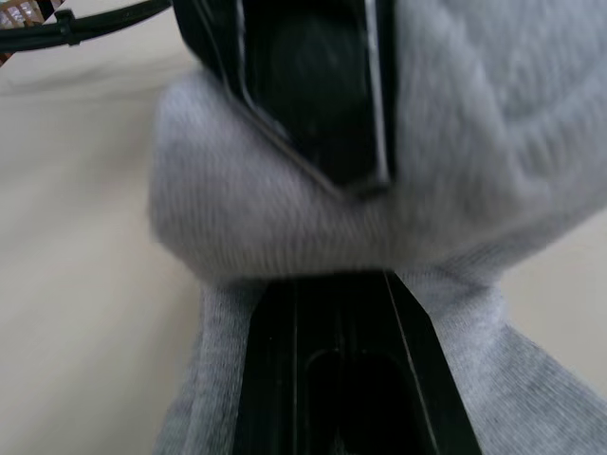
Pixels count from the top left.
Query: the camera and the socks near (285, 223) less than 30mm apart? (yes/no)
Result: No
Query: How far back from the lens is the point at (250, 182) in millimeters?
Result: 52
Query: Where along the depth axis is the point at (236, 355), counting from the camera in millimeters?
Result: 70
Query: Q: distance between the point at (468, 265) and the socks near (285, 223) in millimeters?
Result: 45
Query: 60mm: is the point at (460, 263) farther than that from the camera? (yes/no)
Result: Yes
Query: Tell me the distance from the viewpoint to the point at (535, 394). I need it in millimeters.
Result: 72
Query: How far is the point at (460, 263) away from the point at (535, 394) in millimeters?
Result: 29
